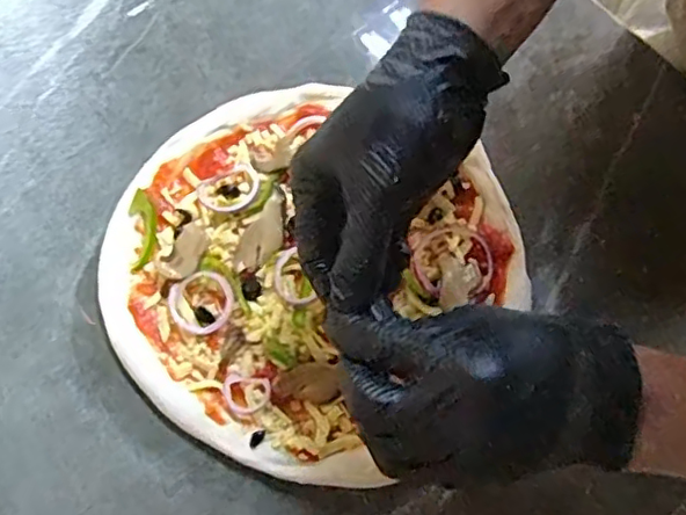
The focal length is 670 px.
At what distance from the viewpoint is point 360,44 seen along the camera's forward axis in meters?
0.508

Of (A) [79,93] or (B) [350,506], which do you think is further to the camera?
(A) [79,93]

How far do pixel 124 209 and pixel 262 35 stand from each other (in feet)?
0.569

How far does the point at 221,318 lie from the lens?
1.451 ft

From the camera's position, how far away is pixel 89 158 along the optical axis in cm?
49.5

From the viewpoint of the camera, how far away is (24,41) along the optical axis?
1.725ft

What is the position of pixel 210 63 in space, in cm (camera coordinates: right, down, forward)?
(-10.2, -14.9, 51.4)

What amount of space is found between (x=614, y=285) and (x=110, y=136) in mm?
377

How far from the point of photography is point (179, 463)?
43.0 centimetres

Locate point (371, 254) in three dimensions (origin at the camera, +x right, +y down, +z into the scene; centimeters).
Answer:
(1.4, -0.1, 33.2)

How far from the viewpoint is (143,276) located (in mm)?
456

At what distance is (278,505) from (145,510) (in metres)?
0.087

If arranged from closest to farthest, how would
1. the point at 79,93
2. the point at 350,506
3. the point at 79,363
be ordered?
1. the point at 350,506
2. the point at 79,363
3. the point at 79,93

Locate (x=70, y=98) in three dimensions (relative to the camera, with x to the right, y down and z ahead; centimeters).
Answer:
(-20.9, -12.2, 51.1)

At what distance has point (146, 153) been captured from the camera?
1.623ft

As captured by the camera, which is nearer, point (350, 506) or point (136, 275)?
point (350, 506)

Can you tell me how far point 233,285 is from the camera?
446 mm

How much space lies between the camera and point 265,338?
1.432ft

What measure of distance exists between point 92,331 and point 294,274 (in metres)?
0.145

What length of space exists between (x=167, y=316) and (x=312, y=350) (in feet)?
0.334

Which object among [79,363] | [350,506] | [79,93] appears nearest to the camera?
[350,506]

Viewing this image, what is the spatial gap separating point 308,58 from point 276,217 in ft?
0.449

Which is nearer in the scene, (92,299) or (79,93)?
(92,299)
